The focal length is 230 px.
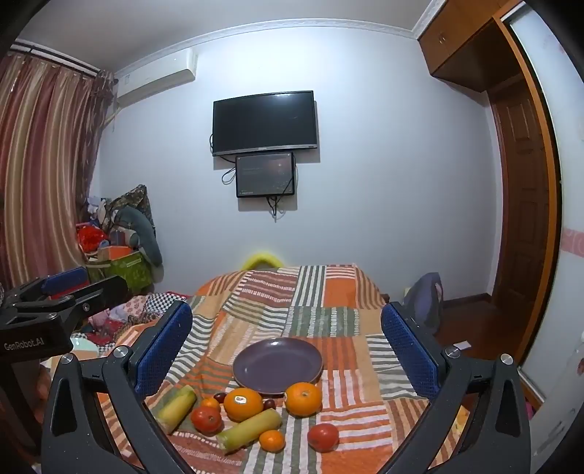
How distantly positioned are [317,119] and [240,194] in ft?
2.450

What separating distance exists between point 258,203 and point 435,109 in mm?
1626

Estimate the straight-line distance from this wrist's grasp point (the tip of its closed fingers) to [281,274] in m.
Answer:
0.757

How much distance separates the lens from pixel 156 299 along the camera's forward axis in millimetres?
1010

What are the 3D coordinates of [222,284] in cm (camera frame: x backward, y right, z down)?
(-80.0, -23.3, 16.0)

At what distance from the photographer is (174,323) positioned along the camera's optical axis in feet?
0.314

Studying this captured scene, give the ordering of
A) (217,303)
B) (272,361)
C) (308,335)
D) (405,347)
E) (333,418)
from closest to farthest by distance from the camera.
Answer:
(405,347), (333,418), (272,361), (308,335), (217,303)

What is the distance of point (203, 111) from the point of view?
4.765ft

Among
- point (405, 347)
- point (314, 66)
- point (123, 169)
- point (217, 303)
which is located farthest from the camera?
point (123, 169)

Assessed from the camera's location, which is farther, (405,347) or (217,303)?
(217,303)

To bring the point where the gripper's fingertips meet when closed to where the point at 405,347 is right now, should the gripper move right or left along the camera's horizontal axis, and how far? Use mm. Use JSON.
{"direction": "right", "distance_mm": 54}

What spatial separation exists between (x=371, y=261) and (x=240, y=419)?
57.57 inches

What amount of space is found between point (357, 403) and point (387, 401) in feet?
0.180

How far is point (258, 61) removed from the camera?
4.406ft

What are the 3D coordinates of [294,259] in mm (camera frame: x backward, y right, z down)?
(-1598, 60, 123)

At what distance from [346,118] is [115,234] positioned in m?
1.910

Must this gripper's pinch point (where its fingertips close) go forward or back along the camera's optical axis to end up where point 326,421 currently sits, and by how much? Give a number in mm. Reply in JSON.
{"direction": "forward", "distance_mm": 146}

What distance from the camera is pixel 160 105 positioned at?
146.2 cm

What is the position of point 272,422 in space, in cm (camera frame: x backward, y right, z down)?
(-26.3, -2.0, 27.7)

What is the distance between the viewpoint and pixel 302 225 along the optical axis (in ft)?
5.076

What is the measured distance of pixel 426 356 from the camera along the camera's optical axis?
68 mm

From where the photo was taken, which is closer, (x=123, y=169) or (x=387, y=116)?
(x=387, y=116)

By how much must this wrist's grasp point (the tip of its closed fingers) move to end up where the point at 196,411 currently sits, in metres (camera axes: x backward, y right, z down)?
(-0.128, -0.139, 0.227)

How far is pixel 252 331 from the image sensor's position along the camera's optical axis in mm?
601

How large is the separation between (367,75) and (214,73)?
1.207 meters

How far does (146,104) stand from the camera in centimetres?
146.6

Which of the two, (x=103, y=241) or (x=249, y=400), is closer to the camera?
(x=249, y=400)
